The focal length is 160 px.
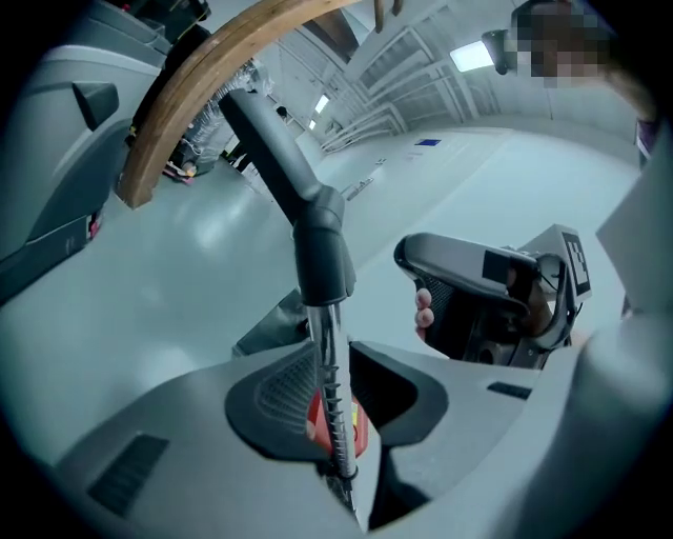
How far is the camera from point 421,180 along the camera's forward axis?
97.3 centimetres

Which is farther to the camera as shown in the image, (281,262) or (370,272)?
(281,262)

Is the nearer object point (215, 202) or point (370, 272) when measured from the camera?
point (370, 272)

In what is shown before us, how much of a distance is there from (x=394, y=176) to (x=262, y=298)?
4.644 ft

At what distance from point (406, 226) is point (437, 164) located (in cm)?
64.1

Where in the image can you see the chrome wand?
(327, 347)

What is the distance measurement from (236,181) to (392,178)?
77.19 inches

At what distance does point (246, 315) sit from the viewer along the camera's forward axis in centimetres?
72.3

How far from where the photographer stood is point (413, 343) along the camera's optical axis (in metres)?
0.524

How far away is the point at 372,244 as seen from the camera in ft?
3.158

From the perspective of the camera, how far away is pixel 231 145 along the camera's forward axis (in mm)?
1917

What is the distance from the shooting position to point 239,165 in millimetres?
2373

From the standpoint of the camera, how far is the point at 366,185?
1468 millimetres

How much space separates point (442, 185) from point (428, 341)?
1.066 meters

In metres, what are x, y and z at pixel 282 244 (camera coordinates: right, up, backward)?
(-0.574, 0.247, -1.666)

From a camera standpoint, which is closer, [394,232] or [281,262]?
[394,232]

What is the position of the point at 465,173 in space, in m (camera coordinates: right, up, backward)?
(0.804, 0.584, -0.732)

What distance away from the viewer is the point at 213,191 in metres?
1.188
